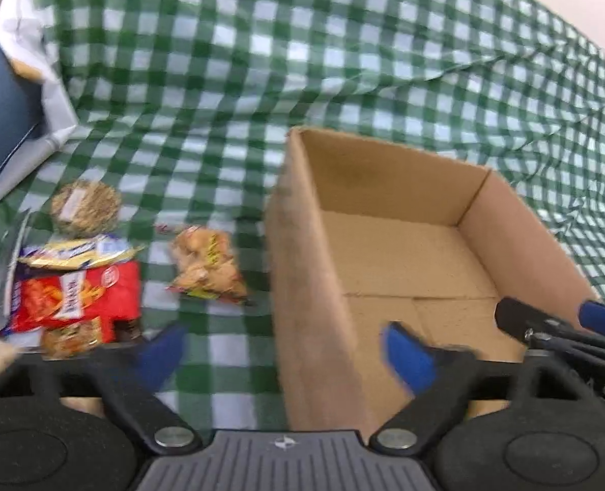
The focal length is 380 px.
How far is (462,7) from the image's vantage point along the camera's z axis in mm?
567

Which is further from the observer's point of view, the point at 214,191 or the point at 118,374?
the point at 214,191

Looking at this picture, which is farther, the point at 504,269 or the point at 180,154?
the point at 180,154

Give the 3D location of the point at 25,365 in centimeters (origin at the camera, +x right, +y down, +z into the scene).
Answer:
(-7.0, 3.1, 7.3)

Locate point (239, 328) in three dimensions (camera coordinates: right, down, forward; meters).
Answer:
(-0.057, 0.076, 0.340)

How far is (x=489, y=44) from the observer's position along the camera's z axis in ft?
1.990

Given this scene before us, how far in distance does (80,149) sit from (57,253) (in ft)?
0.753

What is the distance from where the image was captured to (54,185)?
391 mm

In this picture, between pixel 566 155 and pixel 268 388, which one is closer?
pixel 268 388

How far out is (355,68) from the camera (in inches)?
22.35

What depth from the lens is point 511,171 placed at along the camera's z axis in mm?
677

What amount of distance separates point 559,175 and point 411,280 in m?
0.658

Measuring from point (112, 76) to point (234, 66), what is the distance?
195 millimetres

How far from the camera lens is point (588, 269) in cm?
61.1

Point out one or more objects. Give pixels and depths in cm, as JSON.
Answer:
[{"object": "round grain cake", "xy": [85, 205], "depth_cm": 35.5}, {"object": "yellow-and-white wrapper", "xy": [76, 251], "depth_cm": 29.6}]

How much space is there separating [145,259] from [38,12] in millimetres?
397

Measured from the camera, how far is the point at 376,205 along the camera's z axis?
0.467m

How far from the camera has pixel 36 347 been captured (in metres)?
0.251
